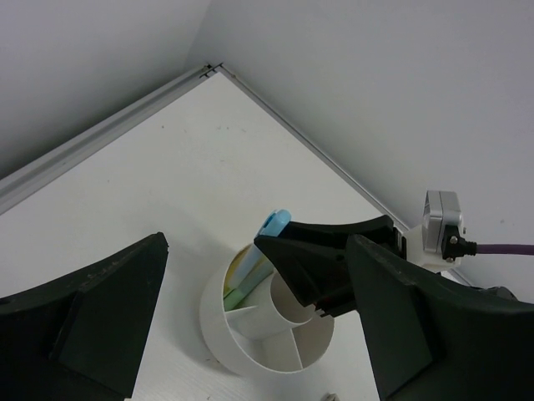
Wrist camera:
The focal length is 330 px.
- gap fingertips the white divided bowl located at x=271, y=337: 270 millimeters
